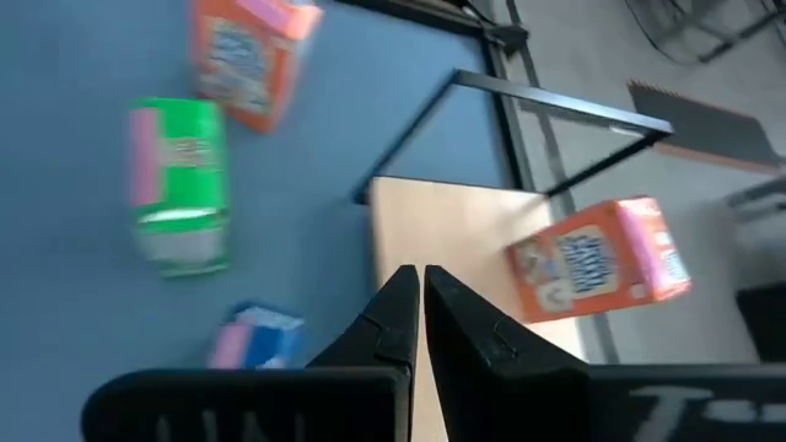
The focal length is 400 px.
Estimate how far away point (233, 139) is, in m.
0.351
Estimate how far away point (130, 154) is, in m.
0.312
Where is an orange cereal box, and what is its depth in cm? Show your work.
Location: (596, 264)
Opposite edges: (516, 283), (672, 240)
Apparent span = sqrt((672 - 516)^2 + (283 - 240)^2) = 162 px
True span: about 12.4 cm
Depth = focal length * true span / apparent span = 400 * 12.4 / 162 = 30.6 cm
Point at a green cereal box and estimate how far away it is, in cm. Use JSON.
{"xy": [178, 190], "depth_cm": 19.9}
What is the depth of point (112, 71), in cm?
32.9
